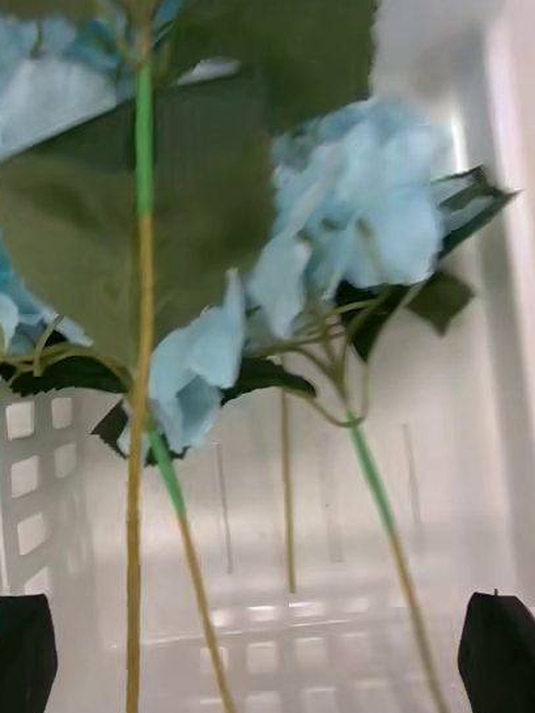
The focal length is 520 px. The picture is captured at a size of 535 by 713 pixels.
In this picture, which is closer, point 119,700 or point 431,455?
point 119,700

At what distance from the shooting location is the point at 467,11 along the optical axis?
0.864 ft

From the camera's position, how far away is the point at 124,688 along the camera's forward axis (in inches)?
9.87

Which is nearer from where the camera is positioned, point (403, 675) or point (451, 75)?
point (403, 675)

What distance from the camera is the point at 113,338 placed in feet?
0.49

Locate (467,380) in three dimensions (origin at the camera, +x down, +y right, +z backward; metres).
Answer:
(0.014, 0.116, -0.299)

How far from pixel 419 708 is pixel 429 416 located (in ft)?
0.47

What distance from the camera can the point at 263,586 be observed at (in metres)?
0.28

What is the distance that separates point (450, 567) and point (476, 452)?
67mm

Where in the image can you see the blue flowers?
[342, 217]

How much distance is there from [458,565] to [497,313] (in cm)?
14.5

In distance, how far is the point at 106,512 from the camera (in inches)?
10.93

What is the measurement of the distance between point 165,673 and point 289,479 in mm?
117

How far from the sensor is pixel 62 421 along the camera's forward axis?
266 mm

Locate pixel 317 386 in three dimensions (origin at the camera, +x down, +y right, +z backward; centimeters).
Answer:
(1.7, 2.8, -29.0)

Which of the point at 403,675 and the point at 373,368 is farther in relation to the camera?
the point at 373,368

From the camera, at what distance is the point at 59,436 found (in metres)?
0.26

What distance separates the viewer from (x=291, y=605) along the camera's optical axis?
0.931 ft
